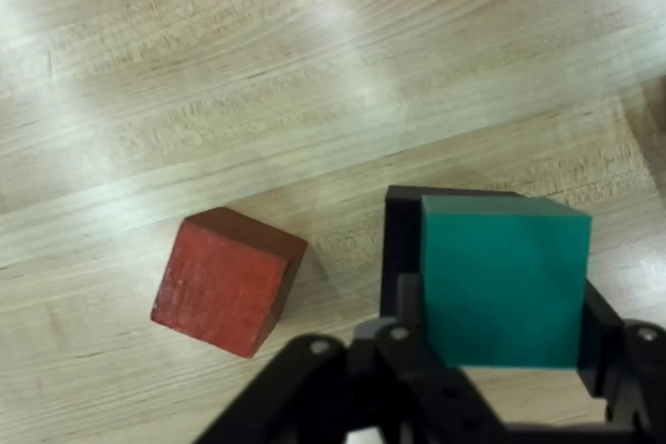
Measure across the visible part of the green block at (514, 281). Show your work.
Actual size ≈ 4.5 cm
Endpoints: (424, 280), (584, 283)
Size in the image = √((584 - 424)² + (283 - 280)²) = 160 px
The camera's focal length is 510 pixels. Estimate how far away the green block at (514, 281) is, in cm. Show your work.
Distance = focal length × actual size / size in the image = 510 × 4.5 / 160 = 14.3 cm
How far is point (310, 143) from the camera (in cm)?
26.5
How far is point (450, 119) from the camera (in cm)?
26.0
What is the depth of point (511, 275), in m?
0.146
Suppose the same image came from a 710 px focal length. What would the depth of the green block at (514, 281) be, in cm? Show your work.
Distance = focal length × actual size / size in the image = 710 × 4.5 / 160 = 20.0 cm
